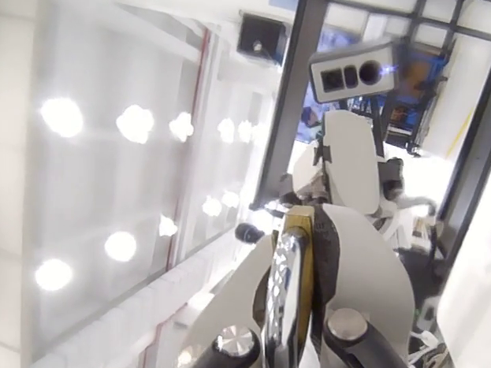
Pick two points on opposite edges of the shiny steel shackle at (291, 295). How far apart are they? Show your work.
True size ≈ 1.3 cm
Opposite edges: (266, 293), (312, 298)
Apparent size = sqrt((312 - 266)^2 + (298 - 293)^2) = 46 px
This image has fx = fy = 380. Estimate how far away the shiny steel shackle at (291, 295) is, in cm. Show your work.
Depth = focal length * true size / apparent size = 380 * 1.3 / 46 = 10.7 cm
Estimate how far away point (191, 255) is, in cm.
622.3
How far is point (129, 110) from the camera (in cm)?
439.7
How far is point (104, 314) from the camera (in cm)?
505.8
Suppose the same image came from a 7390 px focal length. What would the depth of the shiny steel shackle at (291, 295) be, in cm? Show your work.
Depth = focal length * true size / apparent size = 7390 * 1.3 / 46 = 208.8 cm
